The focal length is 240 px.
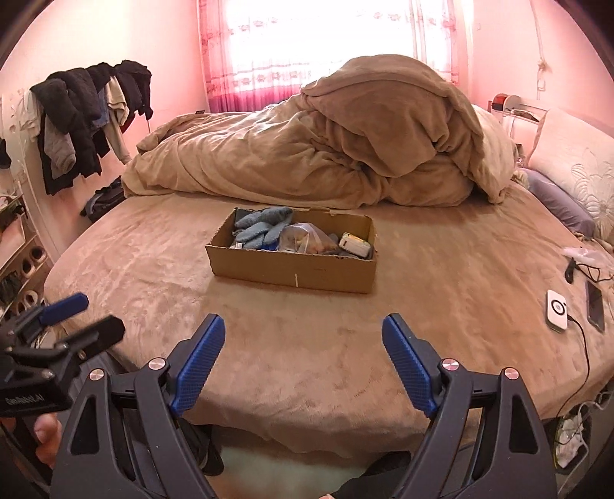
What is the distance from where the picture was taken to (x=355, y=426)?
215 mm

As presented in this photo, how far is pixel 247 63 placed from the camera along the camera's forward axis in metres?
2.143

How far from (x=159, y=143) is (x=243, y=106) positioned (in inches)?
88.46

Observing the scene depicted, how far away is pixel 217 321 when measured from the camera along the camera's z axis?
11.6 centimetres

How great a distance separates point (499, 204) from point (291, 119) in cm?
71.4

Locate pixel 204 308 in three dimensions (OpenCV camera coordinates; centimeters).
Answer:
(-15.0, 8.6, 33.0)

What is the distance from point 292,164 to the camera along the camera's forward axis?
1.719 feet

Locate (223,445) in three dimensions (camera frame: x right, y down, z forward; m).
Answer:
(-0.243, 0.586, 0.507)

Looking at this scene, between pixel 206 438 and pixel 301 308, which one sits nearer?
pixel 301 308

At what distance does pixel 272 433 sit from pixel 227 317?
189 mm

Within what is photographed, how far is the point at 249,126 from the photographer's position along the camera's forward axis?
0.695 metres

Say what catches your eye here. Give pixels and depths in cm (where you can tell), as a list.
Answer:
- small white box (355, 244): 35.2 cm
- white charger (557, 309)
- crumpled tan duvet (326, 154): 52.9 cm
- shallow cardboard box (292, 269): 32.9 cm
- phone (595, 305)
- clear plastic bag (307, 240)

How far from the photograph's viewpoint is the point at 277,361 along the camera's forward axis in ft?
0.890

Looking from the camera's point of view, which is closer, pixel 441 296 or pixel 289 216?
pixel 441 296

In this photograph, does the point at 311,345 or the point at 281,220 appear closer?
the point at 311,345

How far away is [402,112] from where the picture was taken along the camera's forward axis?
13.96 inches

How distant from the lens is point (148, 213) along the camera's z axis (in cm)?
60.9

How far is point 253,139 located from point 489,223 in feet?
2.186
